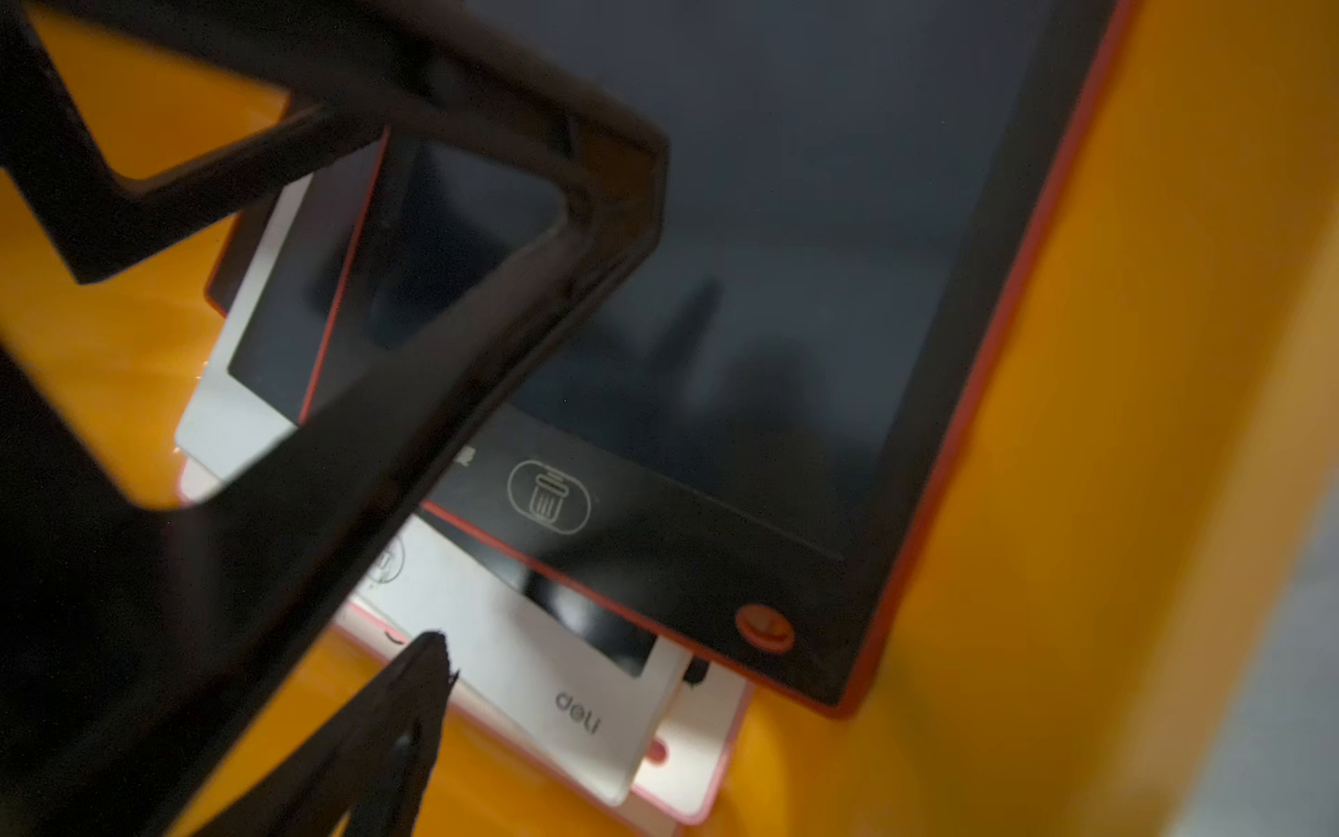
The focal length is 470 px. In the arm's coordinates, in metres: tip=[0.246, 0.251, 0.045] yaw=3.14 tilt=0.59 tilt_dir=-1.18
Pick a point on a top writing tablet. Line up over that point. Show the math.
Top writing tablet: at (761, 274)
Spot straight below the gripper: (663, 658)
Error right in the picture ≈ 0.022 m
Error up in the picture ≈ 0.074 m
Picture right, in the arm's axes = (cos(yaw), sin(yaw)) = (cos(3.14), sin(3.14)) = (-1.000, 0.002)
Picture up, in the arm's axes = (-sin(yaw), cos(yaw)) = (-0.002, -1.000)
Move = error right · picture right + error up · picture up = 0.022 · (-1.000, 0.002) + 0.074 · (-0.002, -1.000) = (-0.022, -0.074) m
Goal = tip + move = (0.246, 0.251) + (-0.022, -0.074) = (0.224, 0.177) m
Length of the move = √((-0.022)² + (-0.074)²) = 0.077 m
Already lined up (within 0.02 m)? 0.077 ≥ 0.02, so no
